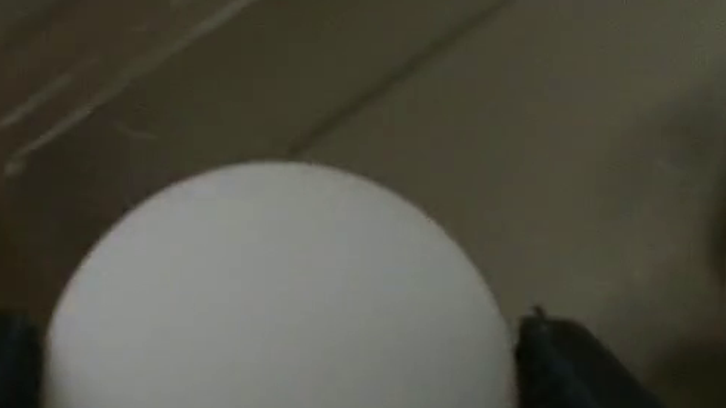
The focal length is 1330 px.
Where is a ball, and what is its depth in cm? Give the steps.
Pixel: (283, 374)
Opposite edges: (45, 381), (513, 381)
Size in the image = 513 - 45 = 468 px
Physical size ≈ 3.7 cm
Distance = focal length × physical size / size in the image = 1330 × 3.7 / 468 = 10.5 cm
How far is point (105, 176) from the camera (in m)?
0.24
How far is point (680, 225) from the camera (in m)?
0.27
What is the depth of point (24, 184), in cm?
24.1
